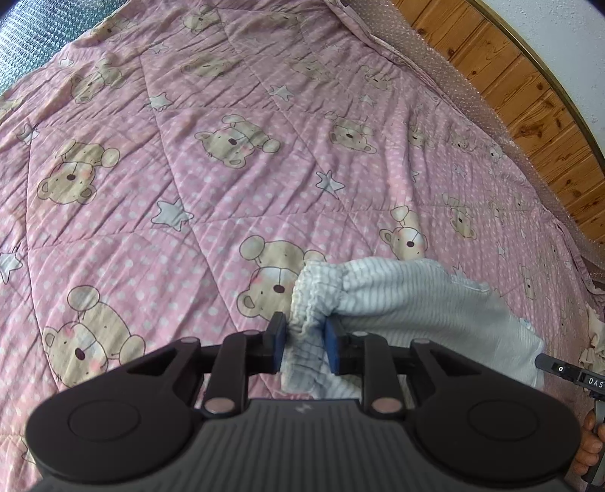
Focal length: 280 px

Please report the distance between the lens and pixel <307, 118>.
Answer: 258 mm
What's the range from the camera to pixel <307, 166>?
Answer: 227 mm
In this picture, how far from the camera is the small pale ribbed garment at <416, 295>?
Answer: 167 mm
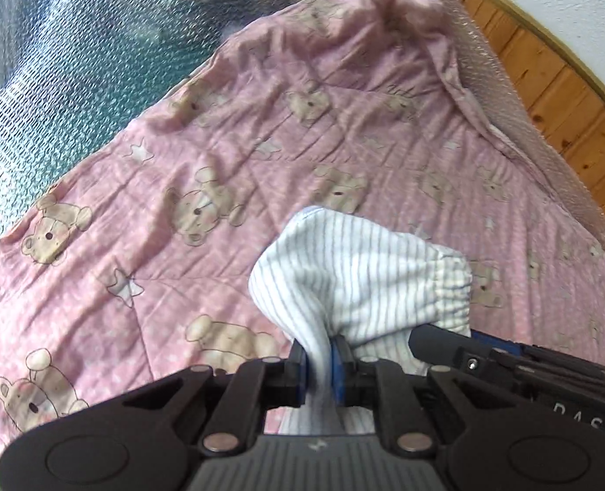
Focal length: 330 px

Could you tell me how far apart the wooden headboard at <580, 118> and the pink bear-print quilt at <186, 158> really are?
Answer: 546 mm
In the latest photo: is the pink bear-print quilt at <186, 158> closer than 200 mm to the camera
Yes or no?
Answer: no
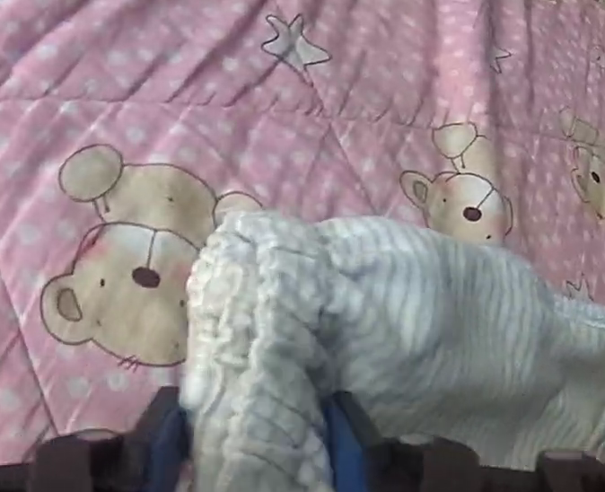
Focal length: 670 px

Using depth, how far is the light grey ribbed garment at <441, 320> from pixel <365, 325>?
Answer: 20 mm
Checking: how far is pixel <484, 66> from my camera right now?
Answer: 267 mm
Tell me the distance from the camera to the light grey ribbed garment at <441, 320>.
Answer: 163 mm
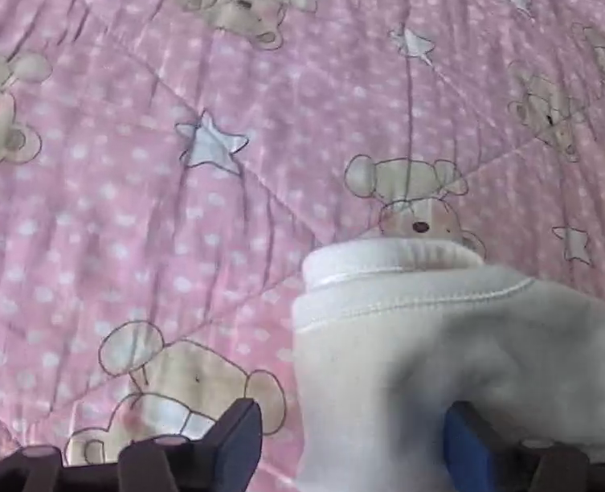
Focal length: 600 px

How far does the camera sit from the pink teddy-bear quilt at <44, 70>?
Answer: 197 mm
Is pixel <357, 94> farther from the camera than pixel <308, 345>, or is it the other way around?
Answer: pixel <357, 94>
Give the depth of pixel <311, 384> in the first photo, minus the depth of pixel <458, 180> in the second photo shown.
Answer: -231 mm
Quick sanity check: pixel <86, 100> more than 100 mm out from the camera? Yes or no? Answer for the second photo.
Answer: yes
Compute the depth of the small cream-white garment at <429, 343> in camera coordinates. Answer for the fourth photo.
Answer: 149 mm
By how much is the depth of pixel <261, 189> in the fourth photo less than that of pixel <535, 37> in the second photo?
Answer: 95 mm
